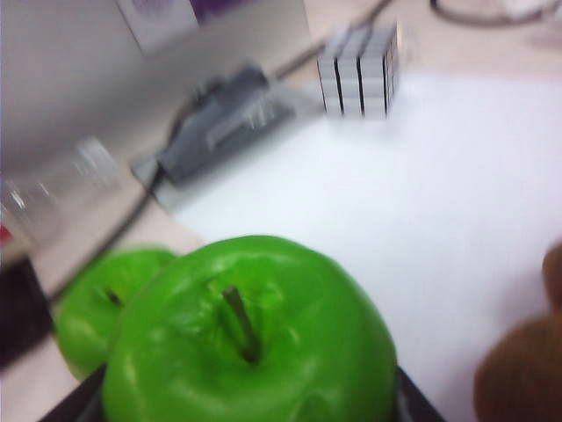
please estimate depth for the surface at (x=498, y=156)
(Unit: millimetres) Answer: I'd estimate 298 mm.
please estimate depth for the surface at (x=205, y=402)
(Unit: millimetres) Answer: I'd estimate 79 mm.
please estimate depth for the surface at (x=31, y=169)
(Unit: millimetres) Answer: I'd estimate 343 mm.
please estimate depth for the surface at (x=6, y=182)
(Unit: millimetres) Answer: I'd estimate 317 mm.
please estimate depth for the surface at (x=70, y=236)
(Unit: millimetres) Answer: I'd estimate 346 mm.
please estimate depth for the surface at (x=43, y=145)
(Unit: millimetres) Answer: I'd estimate 351 mm.
